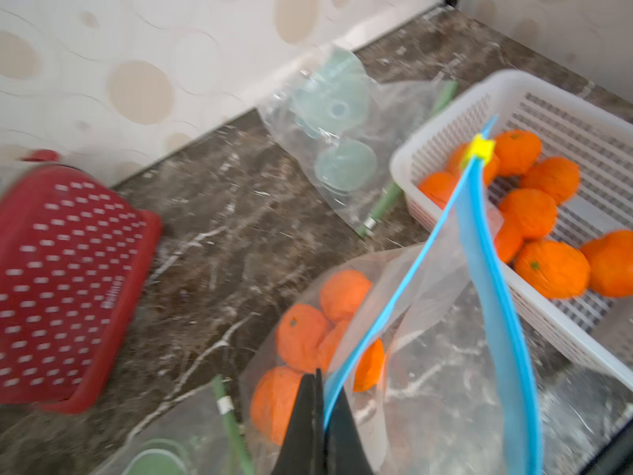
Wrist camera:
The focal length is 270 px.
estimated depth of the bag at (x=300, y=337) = 31 centimetres
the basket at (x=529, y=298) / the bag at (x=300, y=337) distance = 24 centimetres
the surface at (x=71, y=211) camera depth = 32 centimetres
